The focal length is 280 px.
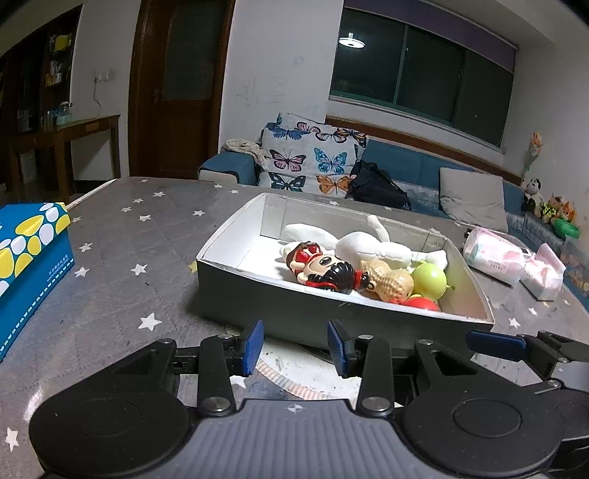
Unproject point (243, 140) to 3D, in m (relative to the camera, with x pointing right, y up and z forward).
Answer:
(-0.326, 0.733, 1.557)

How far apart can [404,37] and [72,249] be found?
2993 mm

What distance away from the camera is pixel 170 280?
30.5 centimetres

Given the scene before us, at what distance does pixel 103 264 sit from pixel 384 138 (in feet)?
7.44

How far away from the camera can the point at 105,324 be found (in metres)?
0.23

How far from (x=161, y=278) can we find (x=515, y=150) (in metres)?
3.23

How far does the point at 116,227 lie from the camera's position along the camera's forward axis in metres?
0.39

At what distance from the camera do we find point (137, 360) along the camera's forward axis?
0.246 feet

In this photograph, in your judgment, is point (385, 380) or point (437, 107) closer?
point (385, 380)

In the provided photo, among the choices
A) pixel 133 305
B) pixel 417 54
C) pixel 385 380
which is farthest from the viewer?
pixel 417 54

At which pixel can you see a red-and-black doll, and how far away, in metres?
(324, 267), 0.278 metres

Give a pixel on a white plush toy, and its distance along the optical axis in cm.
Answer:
(368, 245), 34.1 cm

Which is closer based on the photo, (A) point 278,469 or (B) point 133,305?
(A) point 278,469

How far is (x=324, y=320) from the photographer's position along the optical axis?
0.741 feet

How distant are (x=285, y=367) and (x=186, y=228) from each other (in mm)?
287

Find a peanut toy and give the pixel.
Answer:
[387, 282]

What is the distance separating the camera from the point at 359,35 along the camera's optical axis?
6.214ft

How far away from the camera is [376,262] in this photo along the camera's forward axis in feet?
1.06

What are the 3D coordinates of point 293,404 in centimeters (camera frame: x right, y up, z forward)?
(-0.1, -3.6, 6.2)

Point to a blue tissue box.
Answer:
[26, 258]

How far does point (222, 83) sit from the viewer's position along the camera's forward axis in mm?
1674

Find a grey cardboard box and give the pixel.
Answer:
[258,299]
